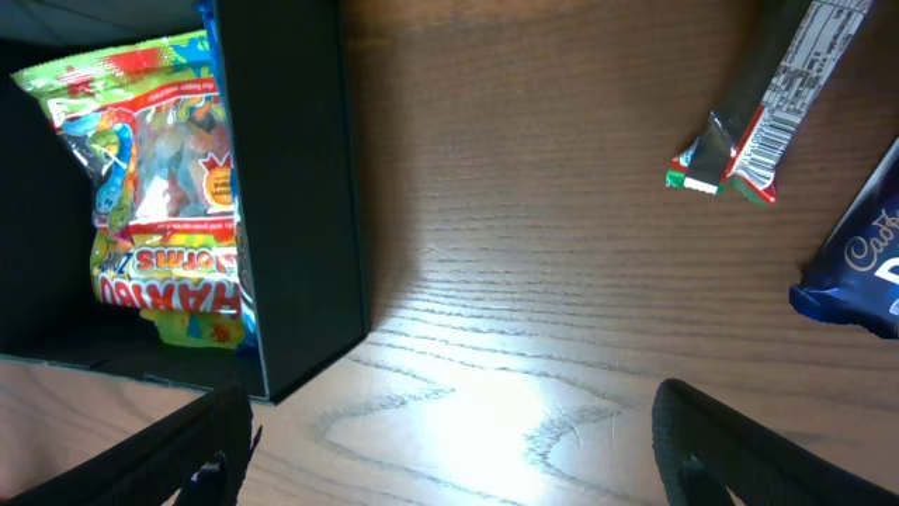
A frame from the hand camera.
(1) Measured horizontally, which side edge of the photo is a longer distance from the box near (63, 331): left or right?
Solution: Right
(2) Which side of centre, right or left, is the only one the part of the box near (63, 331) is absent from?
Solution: Right
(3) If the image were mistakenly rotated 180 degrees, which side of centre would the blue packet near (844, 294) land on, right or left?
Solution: Left
